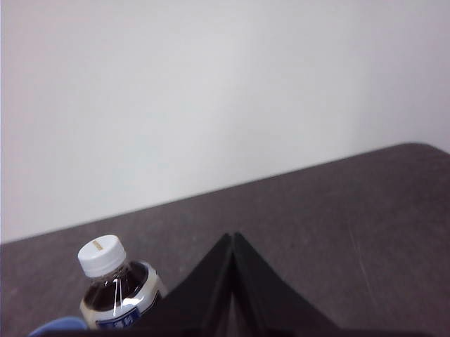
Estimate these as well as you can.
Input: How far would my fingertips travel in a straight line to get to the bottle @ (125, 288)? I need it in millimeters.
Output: 158 mm.
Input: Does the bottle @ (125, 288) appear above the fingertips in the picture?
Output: No.
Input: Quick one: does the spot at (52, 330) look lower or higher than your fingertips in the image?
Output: Lower.
